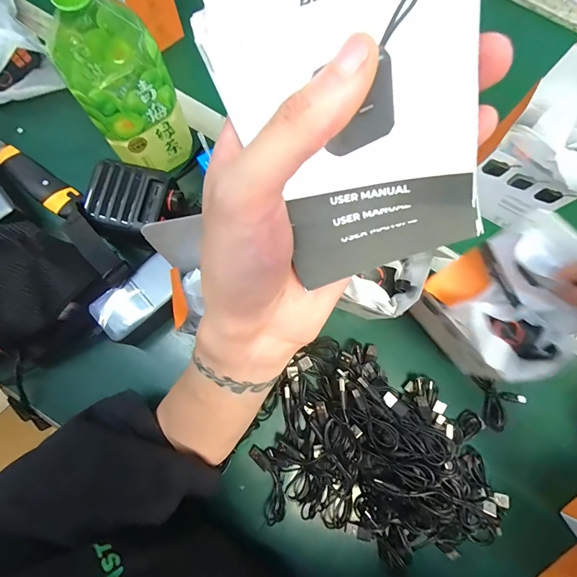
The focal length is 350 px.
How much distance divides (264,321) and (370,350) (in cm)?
28.6

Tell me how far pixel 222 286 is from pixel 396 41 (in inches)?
3.73

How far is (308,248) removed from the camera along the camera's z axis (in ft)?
0.474

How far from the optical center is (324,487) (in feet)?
1.215

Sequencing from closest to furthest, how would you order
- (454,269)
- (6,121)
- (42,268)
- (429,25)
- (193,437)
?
(429,25), (193,437), (454,269), (42,268), (6,121)

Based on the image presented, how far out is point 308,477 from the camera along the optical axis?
382 millimetres

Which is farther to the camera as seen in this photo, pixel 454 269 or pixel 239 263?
pixel 454 269

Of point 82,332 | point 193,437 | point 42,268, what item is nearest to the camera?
point 193,437

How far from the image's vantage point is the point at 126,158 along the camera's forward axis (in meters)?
0.395

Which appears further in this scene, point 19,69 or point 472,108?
point 19,69

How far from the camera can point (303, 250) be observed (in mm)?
145

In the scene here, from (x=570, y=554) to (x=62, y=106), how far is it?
795 mm

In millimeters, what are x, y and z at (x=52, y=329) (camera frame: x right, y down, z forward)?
(-253, 44, 362)

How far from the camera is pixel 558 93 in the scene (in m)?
0.343

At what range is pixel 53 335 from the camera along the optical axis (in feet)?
1.203

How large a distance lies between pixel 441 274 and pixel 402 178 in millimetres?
214

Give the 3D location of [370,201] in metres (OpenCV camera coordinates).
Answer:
(0.031, -0.033, 0.134)

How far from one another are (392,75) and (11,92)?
1.792 feet

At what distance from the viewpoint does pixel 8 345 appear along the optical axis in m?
0.351

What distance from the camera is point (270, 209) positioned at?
0.118 meters

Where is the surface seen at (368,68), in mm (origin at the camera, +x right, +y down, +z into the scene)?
(23, -64, 105)

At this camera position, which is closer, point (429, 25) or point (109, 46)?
point (429, 25)

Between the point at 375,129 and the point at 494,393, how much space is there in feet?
1.302
